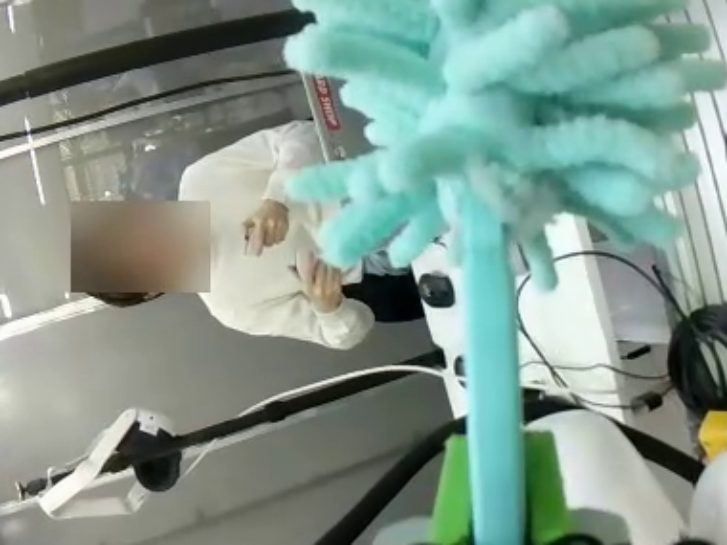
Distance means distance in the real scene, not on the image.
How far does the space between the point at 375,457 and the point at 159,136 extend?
4.819 ft

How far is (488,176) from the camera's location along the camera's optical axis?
111 mm

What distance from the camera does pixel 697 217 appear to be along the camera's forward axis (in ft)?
2.23

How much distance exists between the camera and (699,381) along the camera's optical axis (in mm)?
681

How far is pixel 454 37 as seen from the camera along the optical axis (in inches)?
4.36

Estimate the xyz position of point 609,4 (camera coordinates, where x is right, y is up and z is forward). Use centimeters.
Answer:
(4.1, 4.5, 10.7)

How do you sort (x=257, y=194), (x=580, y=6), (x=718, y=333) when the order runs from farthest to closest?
(x=257, y=194), (x=718, y=333), (x=580, y=6)

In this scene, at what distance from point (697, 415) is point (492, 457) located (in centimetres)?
67.2

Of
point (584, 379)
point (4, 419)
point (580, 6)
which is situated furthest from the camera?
point (4, 419)

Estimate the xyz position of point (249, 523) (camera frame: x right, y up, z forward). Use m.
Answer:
(-0.447, -0.958, 2.538)

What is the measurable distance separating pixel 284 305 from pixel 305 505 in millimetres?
1257

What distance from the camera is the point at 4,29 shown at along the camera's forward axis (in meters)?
2.30

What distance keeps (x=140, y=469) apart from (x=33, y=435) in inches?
55.94

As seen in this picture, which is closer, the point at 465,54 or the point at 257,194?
the point at 465,54

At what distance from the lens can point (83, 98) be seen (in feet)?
7.74

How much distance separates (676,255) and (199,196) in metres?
1.11

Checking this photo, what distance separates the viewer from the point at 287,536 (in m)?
2.58

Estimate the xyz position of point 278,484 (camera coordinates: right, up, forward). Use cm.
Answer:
(-33.1, -80.6, 256.1)

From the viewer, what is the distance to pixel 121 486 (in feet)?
3.84

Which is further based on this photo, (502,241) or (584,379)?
(584,379)

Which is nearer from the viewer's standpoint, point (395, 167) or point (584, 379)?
point (395, 167)

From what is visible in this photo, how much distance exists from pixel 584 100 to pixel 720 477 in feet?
1.17

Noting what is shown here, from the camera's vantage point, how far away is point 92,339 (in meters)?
2.35
